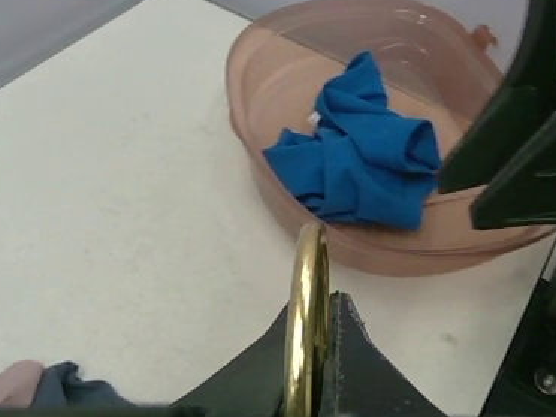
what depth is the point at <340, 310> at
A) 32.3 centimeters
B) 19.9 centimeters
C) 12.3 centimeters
C) 12.3 centimeters
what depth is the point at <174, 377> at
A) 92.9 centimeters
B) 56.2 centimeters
B) 56.2 centimeters
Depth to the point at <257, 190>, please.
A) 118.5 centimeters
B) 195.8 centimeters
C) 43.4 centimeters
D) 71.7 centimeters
D) 71.7 centimeters
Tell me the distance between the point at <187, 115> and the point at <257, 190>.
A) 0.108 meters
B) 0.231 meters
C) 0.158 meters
C) 0.158 meters
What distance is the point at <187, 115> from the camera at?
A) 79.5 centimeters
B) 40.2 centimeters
A) 79.5 centimeters
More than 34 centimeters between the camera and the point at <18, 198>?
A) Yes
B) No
A) Yes
